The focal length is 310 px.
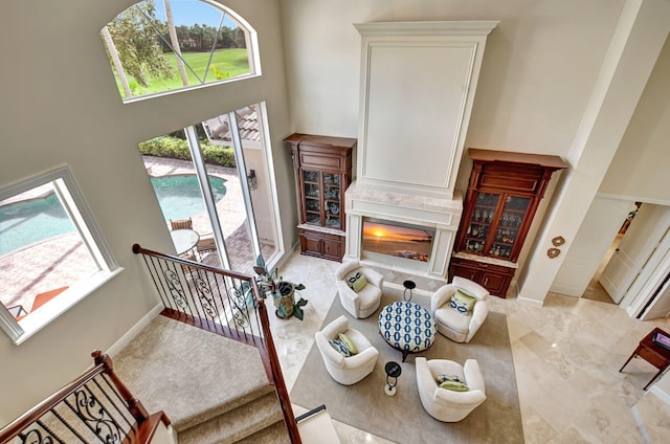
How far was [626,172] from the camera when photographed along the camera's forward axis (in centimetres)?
447

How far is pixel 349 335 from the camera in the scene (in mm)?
4328

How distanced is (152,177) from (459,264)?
4.88 metres

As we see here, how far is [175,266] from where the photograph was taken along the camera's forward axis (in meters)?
3.68

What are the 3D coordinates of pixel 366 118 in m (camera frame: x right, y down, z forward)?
(0.50, -1.62, 4.83)

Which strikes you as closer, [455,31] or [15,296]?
[15,296]

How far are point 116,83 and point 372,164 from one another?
3.54 m

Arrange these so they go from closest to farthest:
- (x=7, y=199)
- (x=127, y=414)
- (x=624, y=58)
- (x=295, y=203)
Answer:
(x=7, y=199)
(x=127, y=414)
(x=624, y=58)
(x=295, y=203)

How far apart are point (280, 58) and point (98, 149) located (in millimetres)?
3423

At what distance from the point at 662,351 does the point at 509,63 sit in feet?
14.0

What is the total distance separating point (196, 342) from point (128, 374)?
2.17 feet

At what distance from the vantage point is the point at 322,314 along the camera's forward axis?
5191 mm

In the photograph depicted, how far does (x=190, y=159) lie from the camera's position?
3.89m

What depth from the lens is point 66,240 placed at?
2754mm

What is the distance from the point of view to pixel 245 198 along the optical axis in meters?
4.96

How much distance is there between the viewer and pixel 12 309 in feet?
8.06

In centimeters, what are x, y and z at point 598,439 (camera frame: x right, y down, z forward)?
(307, 253, 358)

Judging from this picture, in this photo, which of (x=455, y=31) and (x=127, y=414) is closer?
(x=127, y=414)

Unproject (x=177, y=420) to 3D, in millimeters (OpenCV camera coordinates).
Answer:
(-1435, 1807, 2799)

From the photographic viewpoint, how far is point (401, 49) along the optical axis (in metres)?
4.22

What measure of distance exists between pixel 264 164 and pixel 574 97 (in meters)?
4.74

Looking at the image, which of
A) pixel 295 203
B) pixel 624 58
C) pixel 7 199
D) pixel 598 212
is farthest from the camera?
pixel 295 203

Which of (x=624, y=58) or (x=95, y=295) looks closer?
(x=95, y=295)
